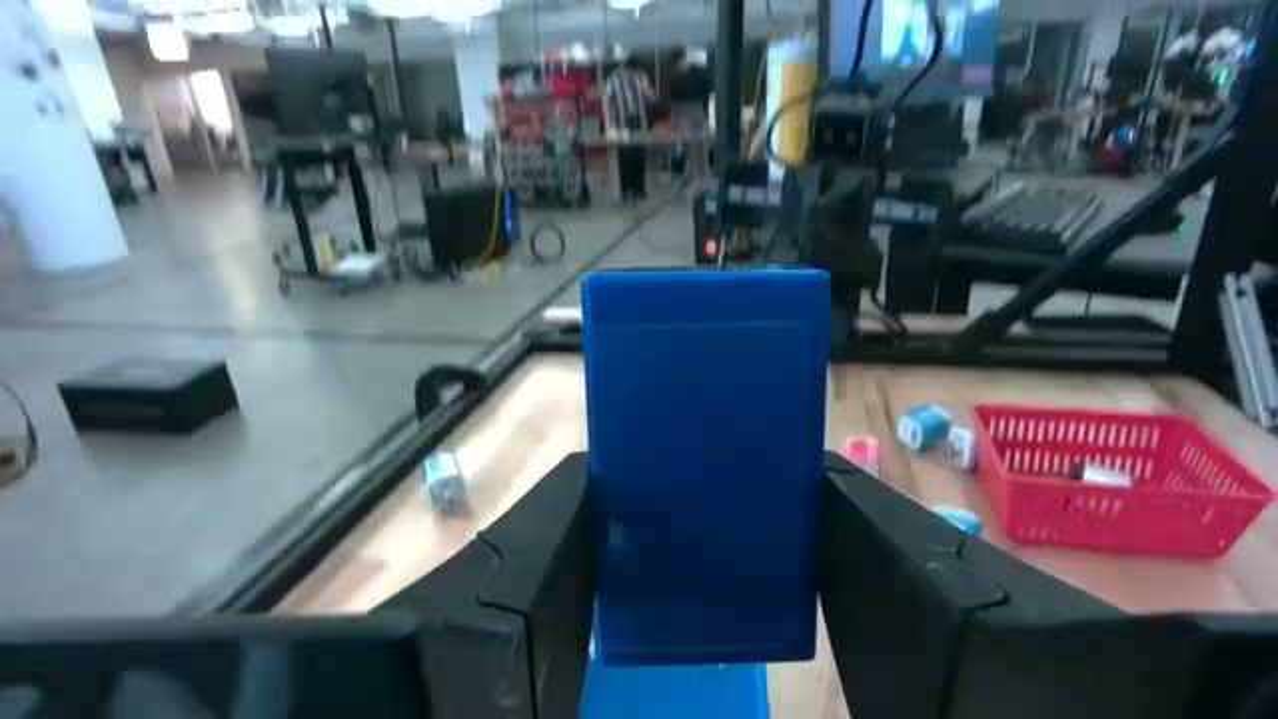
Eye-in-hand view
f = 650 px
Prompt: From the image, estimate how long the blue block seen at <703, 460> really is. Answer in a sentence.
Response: That's around 60 mm.

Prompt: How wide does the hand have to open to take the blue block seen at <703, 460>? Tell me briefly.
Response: Best guess: 33 mm.

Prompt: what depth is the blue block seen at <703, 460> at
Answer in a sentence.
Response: It's about 92 mm away.

